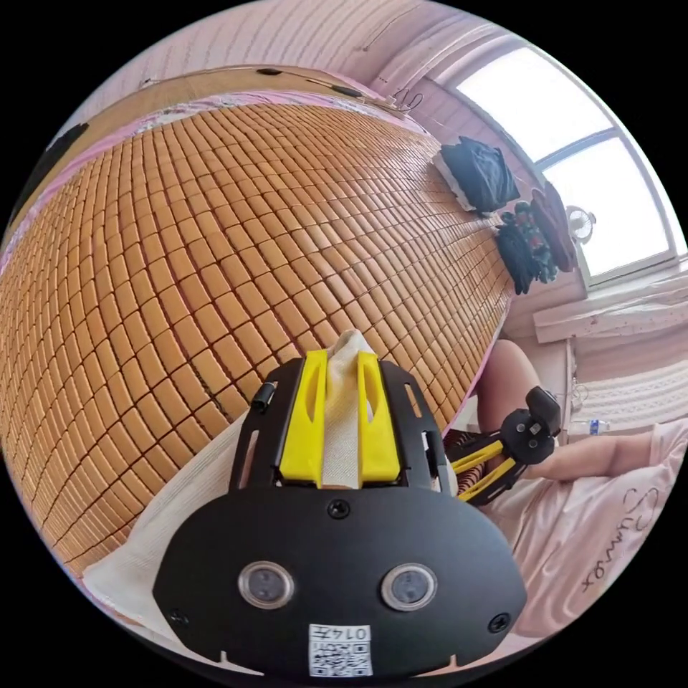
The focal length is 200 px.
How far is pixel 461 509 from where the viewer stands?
4.3 cm

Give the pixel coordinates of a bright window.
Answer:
(572, 143)

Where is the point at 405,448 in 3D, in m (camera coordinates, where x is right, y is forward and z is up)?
(0.022, 0.068, -0.036)

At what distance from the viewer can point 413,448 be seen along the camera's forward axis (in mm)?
68

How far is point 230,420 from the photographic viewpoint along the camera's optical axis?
0.17 metres

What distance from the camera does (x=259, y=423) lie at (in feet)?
0.24

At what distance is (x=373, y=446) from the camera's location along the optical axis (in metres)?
0.07

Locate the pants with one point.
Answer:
[345,431]

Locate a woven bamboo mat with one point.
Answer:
(215,215)

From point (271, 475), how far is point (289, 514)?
0.69 inches

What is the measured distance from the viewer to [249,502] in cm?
4.5

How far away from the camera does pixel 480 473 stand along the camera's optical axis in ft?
1.10

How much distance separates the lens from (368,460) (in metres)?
0.07

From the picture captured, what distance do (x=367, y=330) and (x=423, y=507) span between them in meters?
0.21

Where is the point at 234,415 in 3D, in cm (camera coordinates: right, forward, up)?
(-10.6, 16.9, -6.0)

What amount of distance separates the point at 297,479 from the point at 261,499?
0.61 inches
